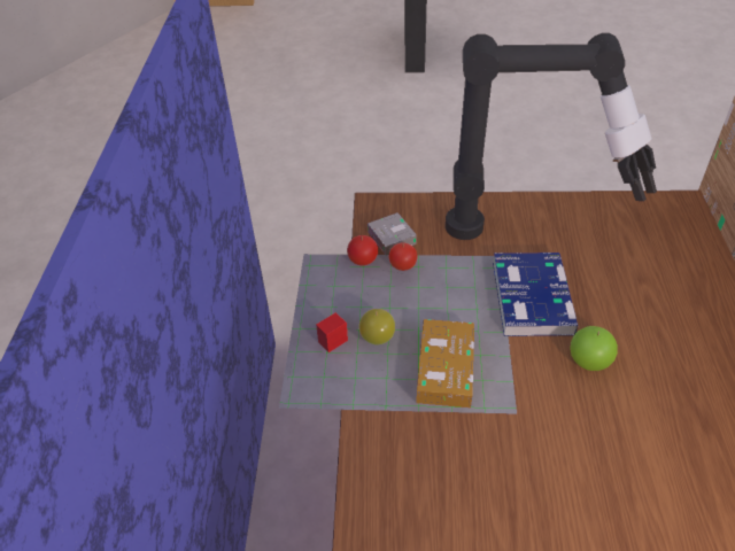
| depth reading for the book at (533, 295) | 1.4 m |
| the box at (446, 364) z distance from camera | 1.3 m |
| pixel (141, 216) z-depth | 1.0 m |
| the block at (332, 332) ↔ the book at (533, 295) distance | 0.4 m |
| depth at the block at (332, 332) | 1.3 m |
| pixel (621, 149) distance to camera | 1.4 m |
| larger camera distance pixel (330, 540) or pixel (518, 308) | pixel (330, 540) |
